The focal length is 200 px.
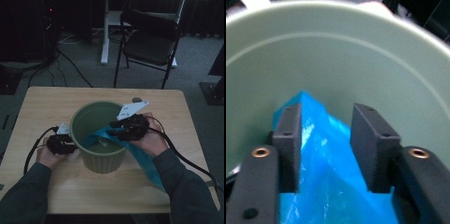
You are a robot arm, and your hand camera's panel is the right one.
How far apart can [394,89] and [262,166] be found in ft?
0.547

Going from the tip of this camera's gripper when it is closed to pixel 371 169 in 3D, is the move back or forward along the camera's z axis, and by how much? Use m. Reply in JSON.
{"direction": "back", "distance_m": 0.030}

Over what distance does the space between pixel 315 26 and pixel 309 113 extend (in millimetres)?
74

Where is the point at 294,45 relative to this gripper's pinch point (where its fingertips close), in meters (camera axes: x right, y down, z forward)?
(-0.030, -0.066, 0.064)

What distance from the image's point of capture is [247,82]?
16.4 centimetres

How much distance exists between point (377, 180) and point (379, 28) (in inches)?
5.28

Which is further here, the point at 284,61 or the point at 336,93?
the point at 336,93

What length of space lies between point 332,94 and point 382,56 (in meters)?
0.064

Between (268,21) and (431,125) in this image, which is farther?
(431,125)

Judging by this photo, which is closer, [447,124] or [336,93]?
[447,124]

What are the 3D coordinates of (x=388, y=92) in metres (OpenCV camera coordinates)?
(0.047, -0.020, 0.207)

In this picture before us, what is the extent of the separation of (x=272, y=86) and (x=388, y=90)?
0.112 meters

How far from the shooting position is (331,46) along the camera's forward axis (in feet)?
0.613

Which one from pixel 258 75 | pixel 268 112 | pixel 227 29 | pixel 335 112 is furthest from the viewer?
pixel 335 112

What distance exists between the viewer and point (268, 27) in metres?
0.154

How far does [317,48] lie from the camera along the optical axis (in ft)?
0.610

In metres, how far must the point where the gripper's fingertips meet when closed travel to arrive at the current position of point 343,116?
0.127

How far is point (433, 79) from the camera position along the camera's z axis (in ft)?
0.581

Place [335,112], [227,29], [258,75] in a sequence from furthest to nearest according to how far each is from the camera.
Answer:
[335,112], [258,75], [227,29]

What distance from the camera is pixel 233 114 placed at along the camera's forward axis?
163 millimetres

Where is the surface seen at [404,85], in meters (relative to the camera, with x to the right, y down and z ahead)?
(0.059, -0.024, 0.195)

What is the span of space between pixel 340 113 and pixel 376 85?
0.174 ft

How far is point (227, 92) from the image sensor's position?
0.150 m

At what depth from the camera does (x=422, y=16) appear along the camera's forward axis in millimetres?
1471

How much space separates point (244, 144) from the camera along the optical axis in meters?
0.191

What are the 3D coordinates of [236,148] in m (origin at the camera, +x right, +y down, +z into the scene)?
(-0.096, 0.034, 0.181)

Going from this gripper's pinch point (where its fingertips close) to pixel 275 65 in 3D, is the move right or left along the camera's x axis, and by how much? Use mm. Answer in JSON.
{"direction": "left", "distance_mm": 48}
